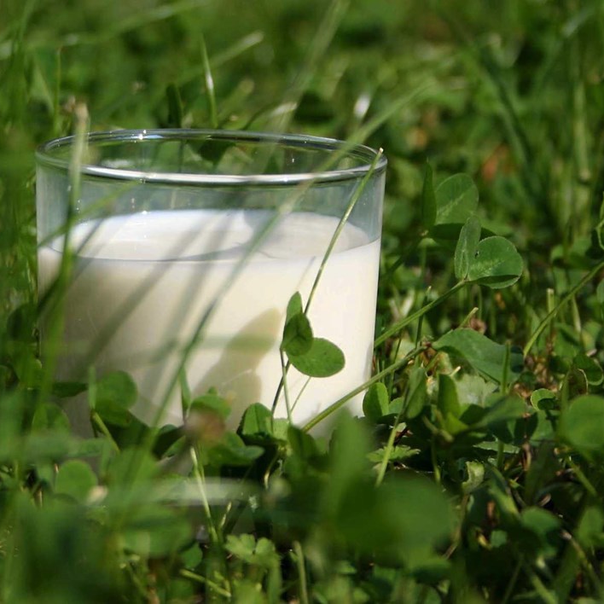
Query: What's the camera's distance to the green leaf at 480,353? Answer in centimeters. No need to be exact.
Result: Roughly 36 cm from the viewpoint.
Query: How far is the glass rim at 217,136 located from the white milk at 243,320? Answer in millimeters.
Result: Roughly 71 mm in a straight line.
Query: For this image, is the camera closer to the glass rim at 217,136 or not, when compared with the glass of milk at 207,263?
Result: no
